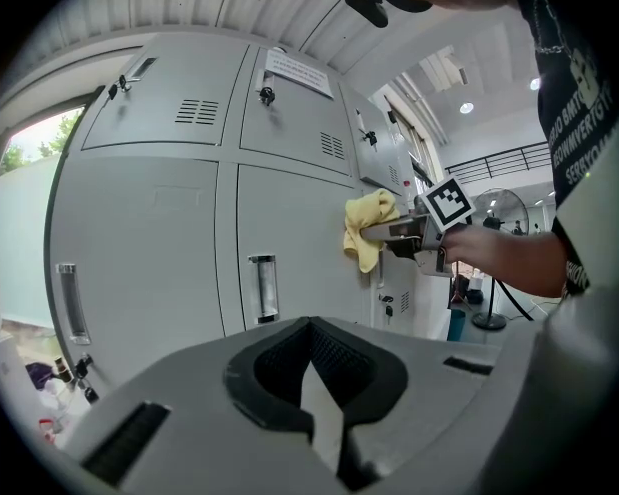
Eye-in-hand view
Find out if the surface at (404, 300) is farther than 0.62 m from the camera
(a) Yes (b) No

b

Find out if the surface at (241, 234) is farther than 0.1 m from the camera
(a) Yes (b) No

a

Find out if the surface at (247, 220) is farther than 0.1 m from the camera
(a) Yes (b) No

a

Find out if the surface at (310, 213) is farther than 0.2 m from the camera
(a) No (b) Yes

b

